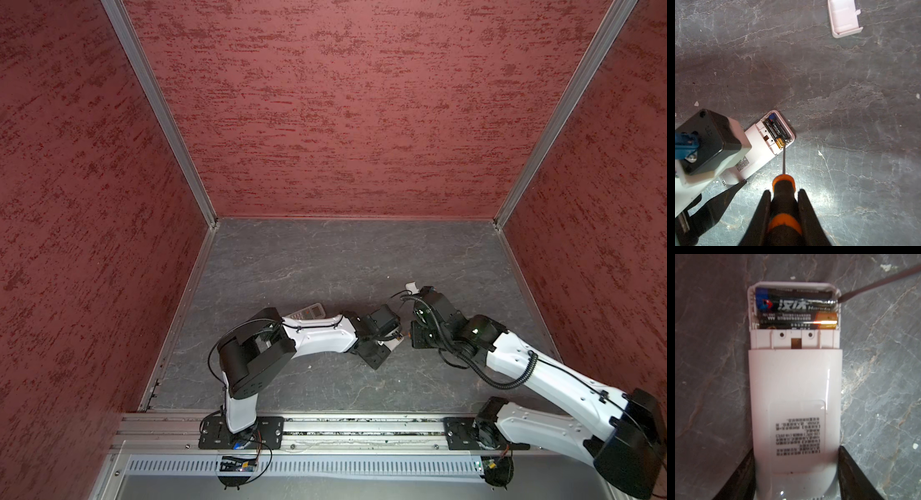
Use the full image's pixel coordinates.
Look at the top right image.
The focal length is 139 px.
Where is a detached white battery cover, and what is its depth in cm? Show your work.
Position in the image: (843, 18)
Endpoints: (829, 19), (857, 15)
Size in pixels = √((857 − 829)² + (19 − 15)²) = 28 px
True size ≈ 3.7 cm
Depth = focal length × true size ÷ size in pixels = 139 × 3.7 ÷ 28 = 18.4 cm
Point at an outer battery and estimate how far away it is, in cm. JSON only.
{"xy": [780, 131], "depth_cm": 19.9}
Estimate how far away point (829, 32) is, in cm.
19.9
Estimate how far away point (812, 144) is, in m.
0.20
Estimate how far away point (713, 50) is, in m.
0.24
